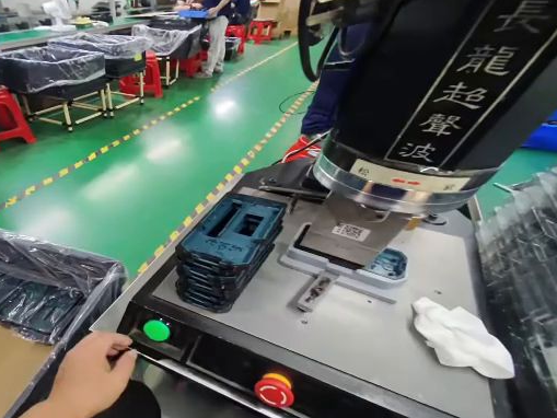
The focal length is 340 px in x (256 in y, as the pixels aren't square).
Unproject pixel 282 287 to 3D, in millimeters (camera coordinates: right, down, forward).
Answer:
(2, 140, 497)

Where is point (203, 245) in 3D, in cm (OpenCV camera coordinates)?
(-7.3, 4.8, 34.2)

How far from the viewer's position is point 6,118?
1921mm

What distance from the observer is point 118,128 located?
8.139 ft

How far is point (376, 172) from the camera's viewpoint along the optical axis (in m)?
0.355

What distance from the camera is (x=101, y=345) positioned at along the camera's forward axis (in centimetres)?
36.8

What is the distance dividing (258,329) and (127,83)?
3.483 metres

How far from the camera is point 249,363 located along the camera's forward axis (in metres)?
0.419

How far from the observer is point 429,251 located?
0.654 m

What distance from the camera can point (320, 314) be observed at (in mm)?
476

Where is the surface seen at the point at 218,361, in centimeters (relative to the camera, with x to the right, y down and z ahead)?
(-7.1, 24.4, 41.9)

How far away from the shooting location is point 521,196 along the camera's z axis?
68.4cm

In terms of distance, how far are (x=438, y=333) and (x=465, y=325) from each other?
4.8 cm

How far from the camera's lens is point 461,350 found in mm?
465
